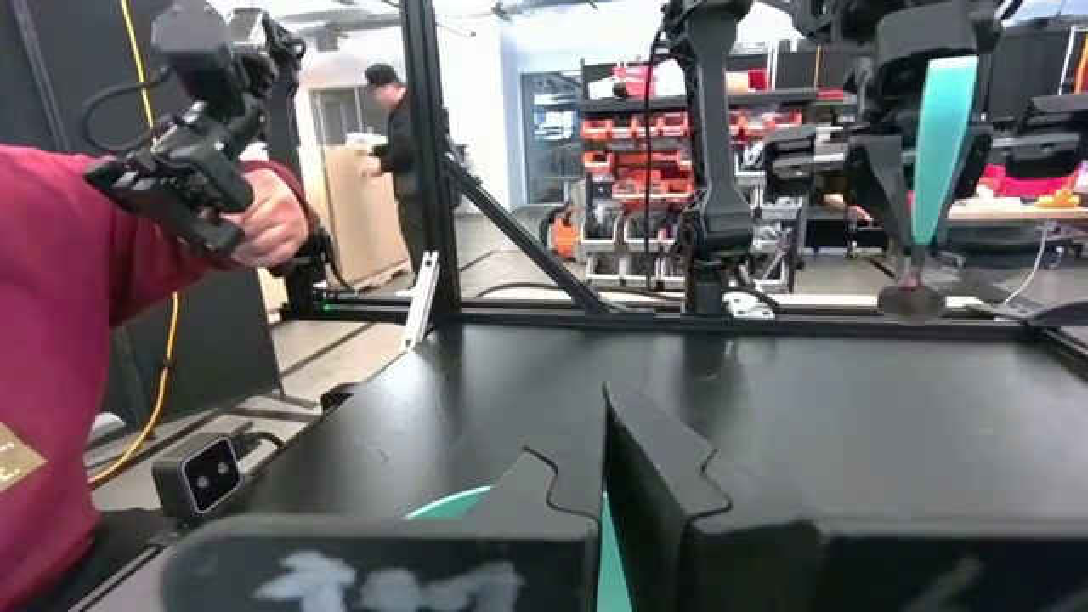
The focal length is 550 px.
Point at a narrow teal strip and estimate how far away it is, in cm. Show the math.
Pixel: (954, 70)
Edges: (920, 244), (954, 58)
Span in pixels = √((954 − 920)² + (244 − 58)²) = 189 px
True span ≈ 9.9 cm
Depth = focal length × true span ÷ span in pixels = 550 × 9.9 ÷ 189 = 28.8 cm
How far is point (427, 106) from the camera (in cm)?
70.5
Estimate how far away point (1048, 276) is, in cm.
318.7
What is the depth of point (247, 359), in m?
2.274
